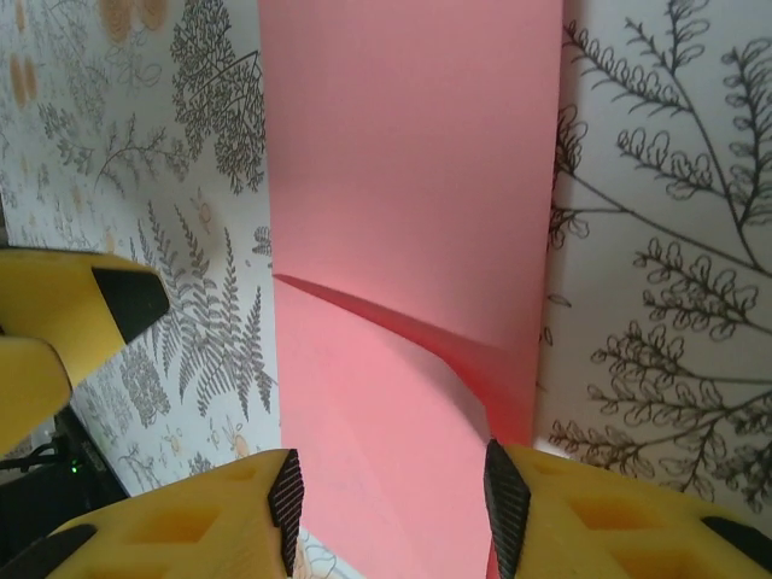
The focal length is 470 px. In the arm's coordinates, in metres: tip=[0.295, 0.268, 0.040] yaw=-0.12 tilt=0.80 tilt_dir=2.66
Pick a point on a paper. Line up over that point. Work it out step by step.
Paper: at (410, 156)
Spot straight below the gripper: (474, 420)
Offset right in the image: about -0.018 m
Offset up in the image: about 0.062 m
Image right, in the arm's axes = (cos(yaw), sin(yaw)) = (cos(-0.12), sin(-0.12)) = (0.993, -0.120)
Image up, in the arm's axes = (-sin(yaw), cos(yaw)) = (0.120, 0.993)
Move = offset right * image right + offset up * image up = -0.018 * (0.993, -0.120) + 0.062 * (0.120, 0.993) = (-0.010, 0.064) m
New position = tip + move = (0.295, 0.268) + (-0.010, 0.064) = (0.285, 0.332) m
Length of the move = sqrt((-0.010)^2 + 0.064^2) = 0.065 m
Lined up already (within 0.02 m)? 0.065 >= 0.02, so no
